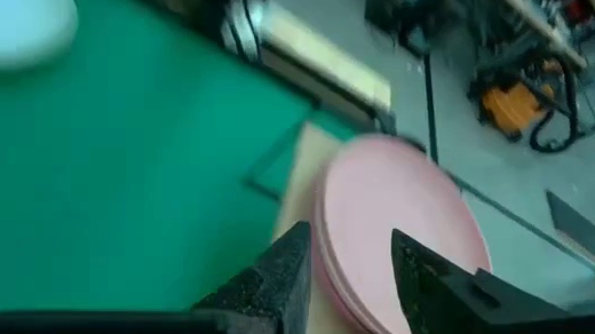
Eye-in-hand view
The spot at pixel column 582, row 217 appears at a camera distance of 2.86 m.
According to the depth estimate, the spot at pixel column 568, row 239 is 2.57 m from the camera.
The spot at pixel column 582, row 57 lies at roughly 2.55 m from the camera.
